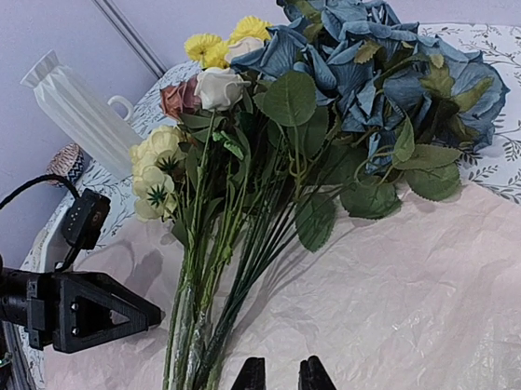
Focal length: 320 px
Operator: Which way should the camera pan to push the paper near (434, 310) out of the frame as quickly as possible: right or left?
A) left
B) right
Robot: A)
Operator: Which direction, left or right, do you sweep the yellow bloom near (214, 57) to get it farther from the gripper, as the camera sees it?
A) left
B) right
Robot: A)
